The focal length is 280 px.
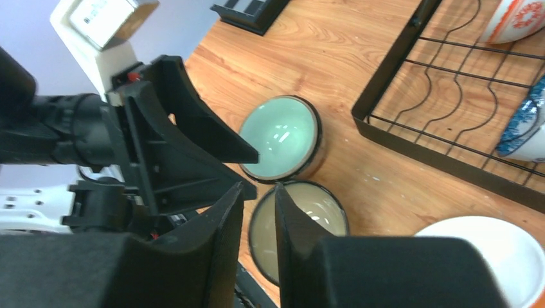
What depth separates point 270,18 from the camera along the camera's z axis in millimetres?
553

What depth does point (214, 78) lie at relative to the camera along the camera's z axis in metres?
0.587

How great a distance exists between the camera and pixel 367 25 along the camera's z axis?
45.2cm

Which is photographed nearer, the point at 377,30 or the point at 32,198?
the point at 32,198

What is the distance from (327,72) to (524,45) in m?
0.244

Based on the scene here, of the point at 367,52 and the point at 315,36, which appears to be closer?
the point at 367,52

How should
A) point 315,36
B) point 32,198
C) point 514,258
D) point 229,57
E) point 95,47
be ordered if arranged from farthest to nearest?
point 229,57 → point 315,36 → point 32,198 → point 514,258 → point 95,47

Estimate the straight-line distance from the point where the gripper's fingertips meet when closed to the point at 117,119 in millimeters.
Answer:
107

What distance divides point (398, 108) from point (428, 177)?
102 millimetres

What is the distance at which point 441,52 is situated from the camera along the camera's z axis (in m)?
0.374

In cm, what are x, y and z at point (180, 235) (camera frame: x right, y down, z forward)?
(-2.6, 2.4, 7.9)

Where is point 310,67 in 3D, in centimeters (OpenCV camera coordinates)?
(6.9, -14.6, 47.6)

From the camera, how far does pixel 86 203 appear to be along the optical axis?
384 millimetres

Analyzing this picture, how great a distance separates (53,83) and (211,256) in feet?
2.206

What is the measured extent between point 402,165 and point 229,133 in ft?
0.750

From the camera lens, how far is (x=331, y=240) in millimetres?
34

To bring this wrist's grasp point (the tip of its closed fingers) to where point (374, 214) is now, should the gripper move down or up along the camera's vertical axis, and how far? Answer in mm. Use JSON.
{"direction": "down", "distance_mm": 59}

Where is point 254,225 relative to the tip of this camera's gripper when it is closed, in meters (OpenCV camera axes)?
(-0.013, 0.072, 0.195)

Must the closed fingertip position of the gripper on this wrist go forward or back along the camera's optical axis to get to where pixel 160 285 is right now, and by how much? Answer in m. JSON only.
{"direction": "back", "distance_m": 0.102}

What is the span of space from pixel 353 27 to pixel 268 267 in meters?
0.398

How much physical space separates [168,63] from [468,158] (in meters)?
0.335

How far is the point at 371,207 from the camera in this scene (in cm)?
34.9

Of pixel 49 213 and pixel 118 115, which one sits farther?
pixel 49 213

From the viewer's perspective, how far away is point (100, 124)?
0.201 meters

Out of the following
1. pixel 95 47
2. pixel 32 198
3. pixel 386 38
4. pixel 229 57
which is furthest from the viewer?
pixel 229 57

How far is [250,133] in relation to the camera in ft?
1.327

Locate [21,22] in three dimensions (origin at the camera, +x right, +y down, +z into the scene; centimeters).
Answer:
(-43.9, -23.0, 48.5)
